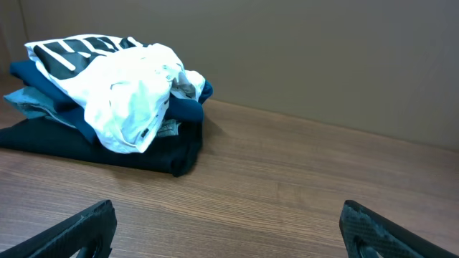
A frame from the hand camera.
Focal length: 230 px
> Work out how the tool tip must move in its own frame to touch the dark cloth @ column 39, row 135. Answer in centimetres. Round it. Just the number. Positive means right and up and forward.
-28, -8, 22
